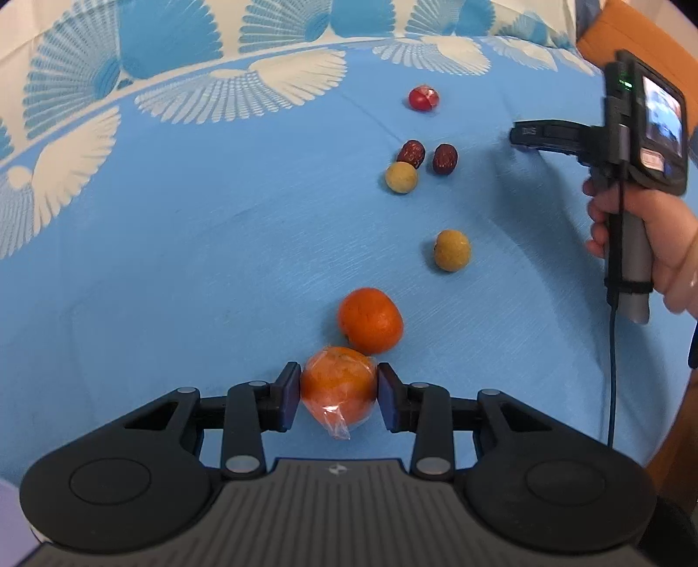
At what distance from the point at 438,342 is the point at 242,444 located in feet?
0.48

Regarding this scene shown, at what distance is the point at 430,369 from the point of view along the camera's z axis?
18.1 cm

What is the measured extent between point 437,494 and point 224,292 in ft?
0.58

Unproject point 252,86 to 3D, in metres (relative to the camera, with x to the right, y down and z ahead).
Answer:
(-0.103, -0.239, 0.316)

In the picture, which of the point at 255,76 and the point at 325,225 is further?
the point at 255,76

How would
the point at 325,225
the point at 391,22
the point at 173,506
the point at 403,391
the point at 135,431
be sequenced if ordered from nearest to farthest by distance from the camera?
the point at 173,506 → the point at 135,431 → the point at 403,391 → the point at 325,225 → the point at 391,22

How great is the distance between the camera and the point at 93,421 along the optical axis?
5.81 inches

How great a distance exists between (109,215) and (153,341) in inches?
5.25

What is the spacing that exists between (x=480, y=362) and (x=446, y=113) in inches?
10.91

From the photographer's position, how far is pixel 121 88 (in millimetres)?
277

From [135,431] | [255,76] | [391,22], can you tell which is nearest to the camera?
[135,431]

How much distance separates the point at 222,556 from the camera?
0.04 m

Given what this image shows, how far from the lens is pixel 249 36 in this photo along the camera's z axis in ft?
1.08

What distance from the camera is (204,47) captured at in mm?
308

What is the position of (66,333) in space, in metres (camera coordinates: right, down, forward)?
(-0.200, 0.031, 0.172)

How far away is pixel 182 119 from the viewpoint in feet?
0.93

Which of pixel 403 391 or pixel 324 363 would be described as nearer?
pixel 403 391

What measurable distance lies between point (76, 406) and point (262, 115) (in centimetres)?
30.4

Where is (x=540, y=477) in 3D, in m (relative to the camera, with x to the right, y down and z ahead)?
(0.041, 0.038, 0.049)

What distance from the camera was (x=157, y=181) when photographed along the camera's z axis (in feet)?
0.79

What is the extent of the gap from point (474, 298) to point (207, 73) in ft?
1.33

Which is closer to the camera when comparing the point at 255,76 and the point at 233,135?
the point at 233,135

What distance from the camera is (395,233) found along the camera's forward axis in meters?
0.23
